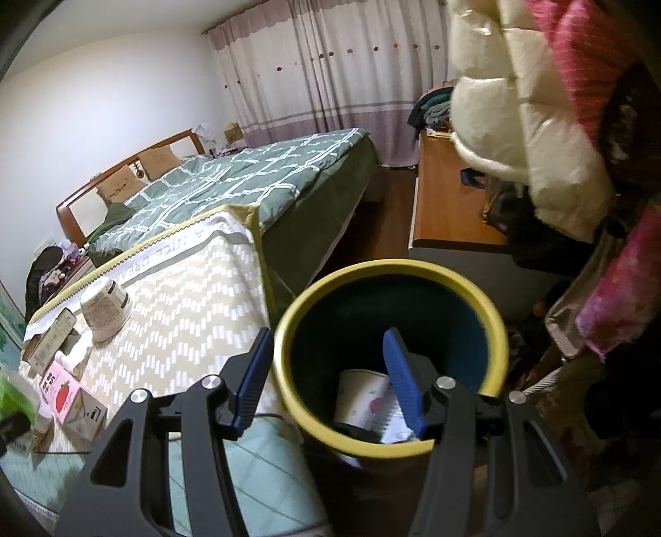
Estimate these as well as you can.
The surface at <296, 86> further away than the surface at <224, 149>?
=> No
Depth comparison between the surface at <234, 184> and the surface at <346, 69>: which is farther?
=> The surface at <346, 69>
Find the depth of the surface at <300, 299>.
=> 0.30 m
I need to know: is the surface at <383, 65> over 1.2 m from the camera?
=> Yes
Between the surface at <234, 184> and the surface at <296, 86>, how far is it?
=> 2.11 m
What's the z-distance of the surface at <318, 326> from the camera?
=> 0.31 m
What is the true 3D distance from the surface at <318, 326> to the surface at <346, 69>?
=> 2.97 m
